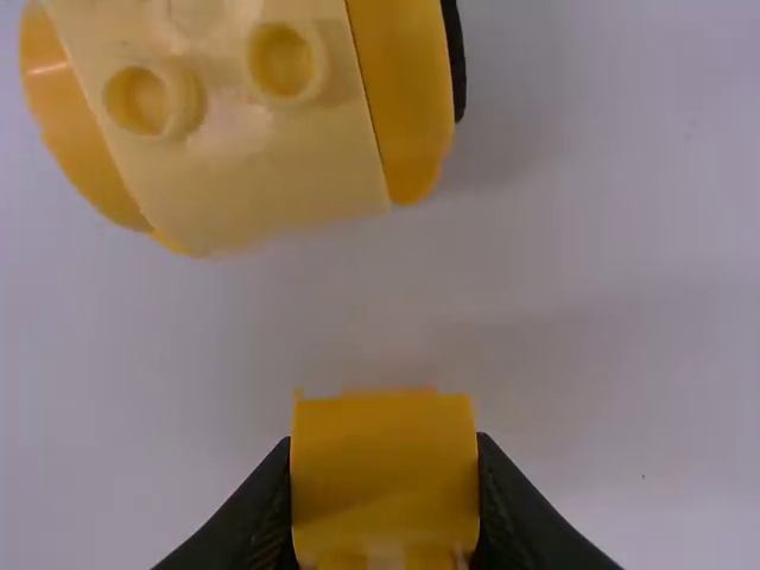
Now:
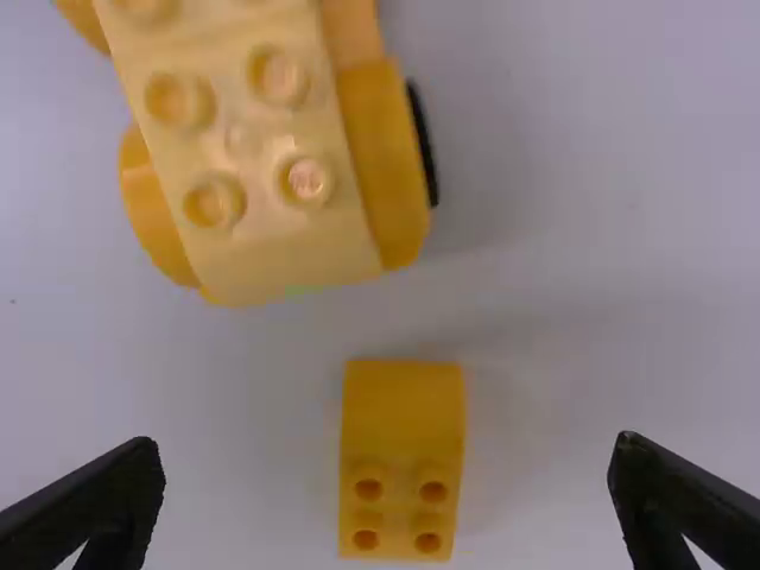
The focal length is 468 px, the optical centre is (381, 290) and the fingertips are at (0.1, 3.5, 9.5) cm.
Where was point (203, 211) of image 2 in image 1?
[141, 113]
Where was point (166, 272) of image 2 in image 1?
[104, 211]
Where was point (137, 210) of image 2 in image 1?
[51, 124]
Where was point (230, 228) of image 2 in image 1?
[183, 137]
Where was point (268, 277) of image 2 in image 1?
[242, 205]
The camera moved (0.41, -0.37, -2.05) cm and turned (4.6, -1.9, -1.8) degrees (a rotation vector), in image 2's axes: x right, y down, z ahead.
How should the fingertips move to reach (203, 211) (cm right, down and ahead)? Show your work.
Same point in image 1: (141, 113)
Lens distortion: small
Corrected for the turn = (141, 113) rotated by (-4.6, 1.9, 1.8) degrees = (171, 150)
Shift in y = 150 - 211 = -61 px
Pixels from centre = 150 - 290 = -140 px
Depth = (focal length * move down - pixels from centre * move ahead) / shift = (468 * (-0.37) - (-140) * (-2.05)) / (-61) = (-173.16 - 287) / (-61) = -460.16 / (-61) = 7.5 cm
Right of the camera = (x - centre x) * depth / focal length = (203 - 381) * 7.5 / 468 = -2.9 cm
Down from the camera = (y - centre y) * depth / focal length = (211 - 290) * 7.5 / 468 = -1.3 cm
From the fingertips = (right, down, depth) - fingertips = (-2.9, -1.3, 7.5) - (0.1, 3.5, 9.5) = (-3.0, -4.8, -2.0) cm
Between the fingers? no
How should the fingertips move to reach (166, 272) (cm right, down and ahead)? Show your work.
Same point in image 1: (104, 211)
Lens distortion: small
Corrected for the turn = (104, 211) rotated by (-4.6, 1.9, 1.8) degrees = (129, 242)
Shift in x = 129 - 166 = -37 px
Pixels from centre = 129 - 381 = -252 px
Depth = (focal length * move right - pixels from centre * move ahead) / shift = (468 * 0.41 - (-252) * (-2.05)) / (-37) = (191.88 - 516.6) / (-37) = -324.72 / (-37) = 8.8 cm
Right of the camera = (x - centre x) * depth / focal length = (166 - 381) * 8.8 / 468 = -4.0 cm
Down from the camera = (y - centre y) * depth / focal length = (272 - 290) * 8.8 / 468 = -0.3 cm
From the fingertips = (right, down, depth) - fingertips = (-4.0, -0.3, 8.8) - (0.1, 3.5, 9.5) = (-4.1, -3.8, -0.7) cm
Between the fingers? no
